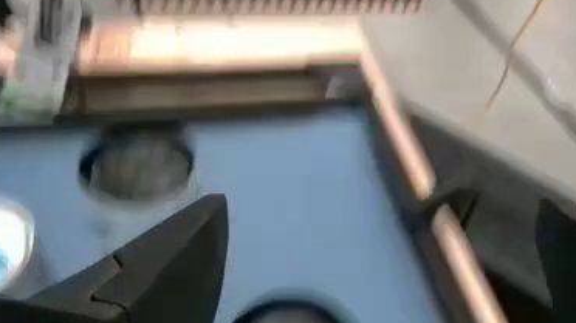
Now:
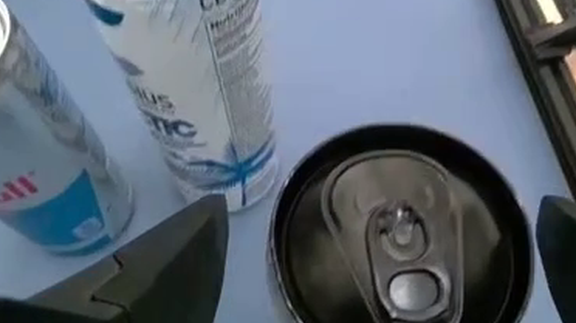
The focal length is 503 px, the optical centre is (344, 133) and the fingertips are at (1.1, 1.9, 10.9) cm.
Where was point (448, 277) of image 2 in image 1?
out of view
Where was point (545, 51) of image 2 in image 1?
[421, 218]
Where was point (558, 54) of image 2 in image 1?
[430, 220]
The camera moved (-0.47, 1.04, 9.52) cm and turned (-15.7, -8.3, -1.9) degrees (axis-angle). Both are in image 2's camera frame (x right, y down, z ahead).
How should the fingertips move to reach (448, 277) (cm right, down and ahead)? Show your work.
Match in image 1: out of view, so can't triangulate
Depth ≈ 10.3 cm
Right of the camera = (x - centre x) · depth / focal length = (448 - 344) · 10.3 / 503 = 2.1 cm
Down from the camera = (y - centre y) · depth / focal length = (277 - 133) · 10.3 / 503 = 2.9 cm
Offset = (right, down, depth) - fingertips = (2.1, 2.9, 10.3) - (1.1, 1.9, 10.9) = (1.0, 1.0, -0.6) cm
Between the fingers? yes
